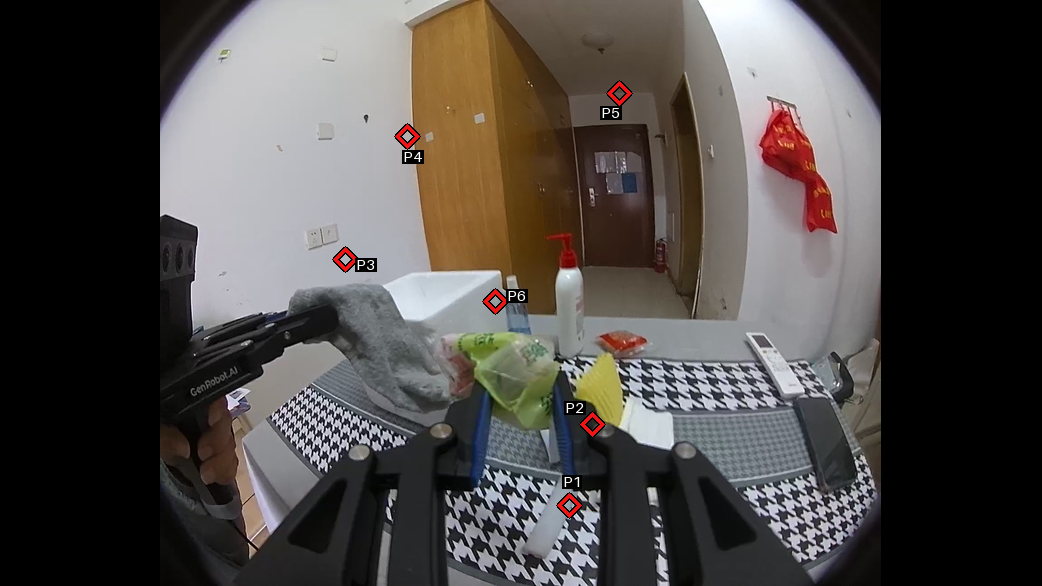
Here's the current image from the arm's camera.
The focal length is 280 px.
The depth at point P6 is 379 mm.
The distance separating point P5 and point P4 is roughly 3119 mm.
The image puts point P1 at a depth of 203 mm.
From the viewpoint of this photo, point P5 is 2791 mm away.
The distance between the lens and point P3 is 1144 mm.
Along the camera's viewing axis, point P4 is 1394 mm out.
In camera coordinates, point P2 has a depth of 79 mm.
